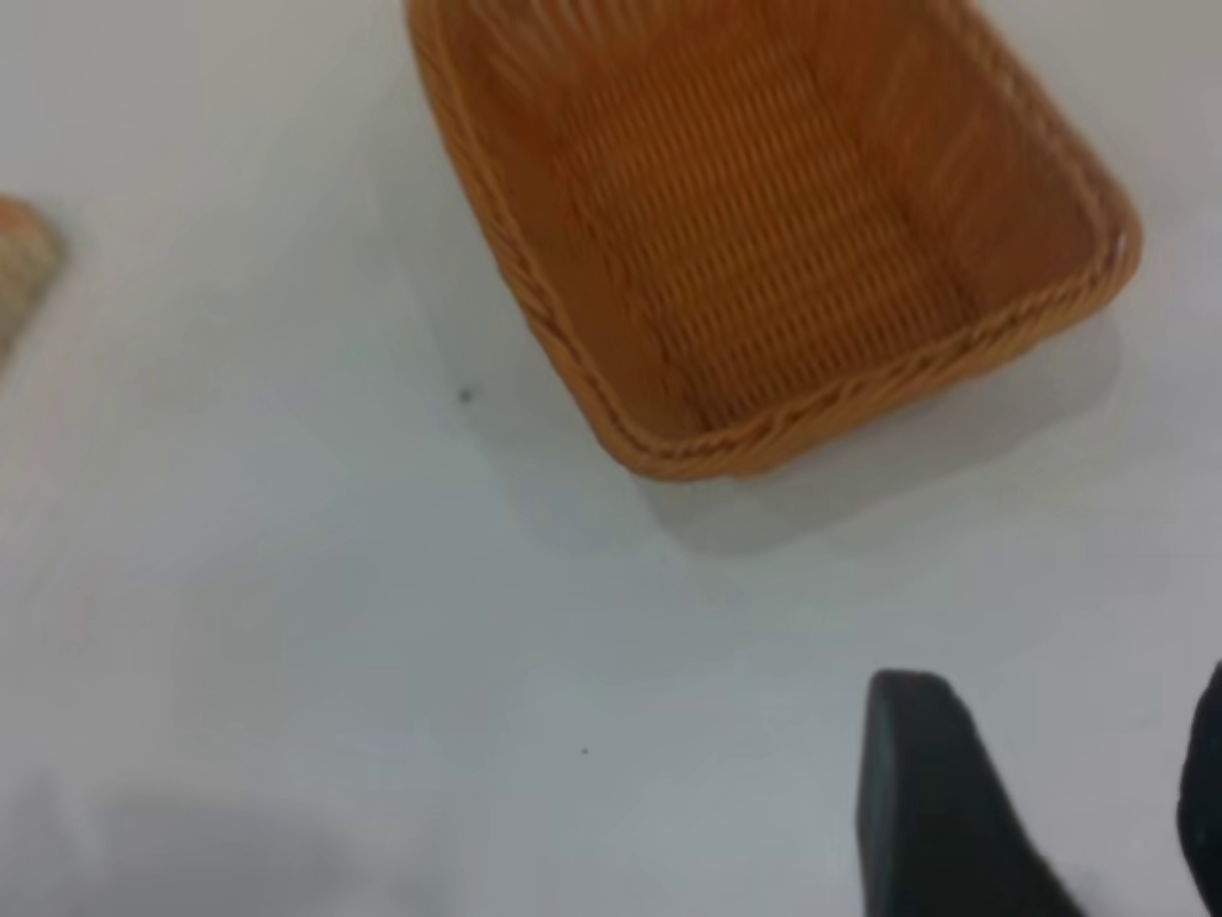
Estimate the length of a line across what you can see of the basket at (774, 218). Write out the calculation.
True size ≈ 20.1 cm
Edge pixels: (502, 274), (1004, 48)
Size in pixels = √((1004 − 502)² + (274 − 48)²) = 551 px
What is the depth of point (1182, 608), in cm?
41.8
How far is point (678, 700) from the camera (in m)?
0.445
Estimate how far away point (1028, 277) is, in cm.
43.6
